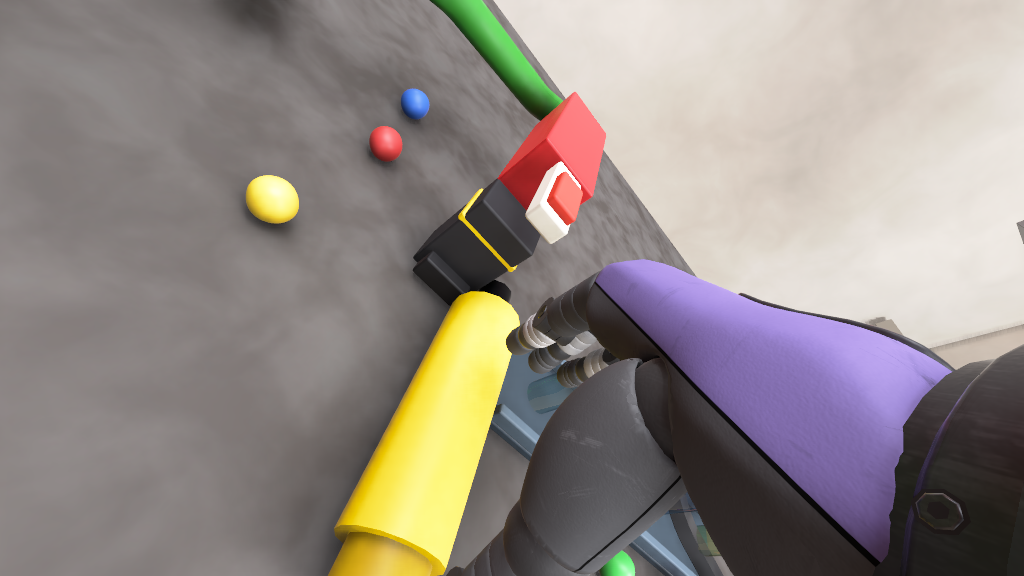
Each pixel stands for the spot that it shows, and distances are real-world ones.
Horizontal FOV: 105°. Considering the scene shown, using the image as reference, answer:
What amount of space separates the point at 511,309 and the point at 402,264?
0.086m

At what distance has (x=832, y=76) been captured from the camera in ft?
6.625

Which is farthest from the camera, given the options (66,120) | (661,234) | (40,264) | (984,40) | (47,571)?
(984,40)

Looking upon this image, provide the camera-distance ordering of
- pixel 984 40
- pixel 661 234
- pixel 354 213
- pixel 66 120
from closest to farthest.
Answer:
pixel 66 120, pixel 354 213, pixel 661 234, pixel 984 40

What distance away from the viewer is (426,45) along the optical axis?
18.08 inches

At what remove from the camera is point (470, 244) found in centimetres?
27.3

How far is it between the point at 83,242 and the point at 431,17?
0.475 meters

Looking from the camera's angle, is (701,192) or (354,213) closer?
(354,213)

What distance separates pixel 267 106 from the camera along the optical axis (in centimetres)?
26.0

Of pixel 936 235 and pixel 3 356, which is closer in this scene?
pixel 3 356

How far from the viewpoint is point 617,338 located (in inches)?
4.05

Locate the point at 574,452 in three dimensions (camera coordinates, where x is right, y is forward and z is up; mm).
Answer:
(13, 81, -34)

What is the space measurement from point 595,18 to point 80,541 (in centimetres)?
258.1

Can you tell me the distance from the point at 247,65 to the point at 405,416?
253 mm

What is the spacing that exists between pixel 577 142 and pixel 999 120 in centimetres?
298.4

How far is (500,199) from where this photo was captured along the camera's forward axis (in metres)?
0.266

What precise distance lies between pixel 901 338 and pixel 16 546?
23.1 centimetres

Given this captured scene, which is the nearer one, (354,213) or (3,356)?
(3,356)

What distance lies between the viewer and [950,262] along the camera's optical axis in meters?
2.404

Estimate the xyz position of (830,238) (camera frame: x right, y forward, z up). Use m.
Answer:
(2.011, 2.496, 0.313)

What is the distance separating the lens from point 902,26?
1.847 meters

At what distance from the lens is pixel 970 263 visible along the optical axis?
93.69 inches

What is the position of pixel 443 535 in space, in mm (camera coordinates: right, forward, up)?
(-29, 168, -105)
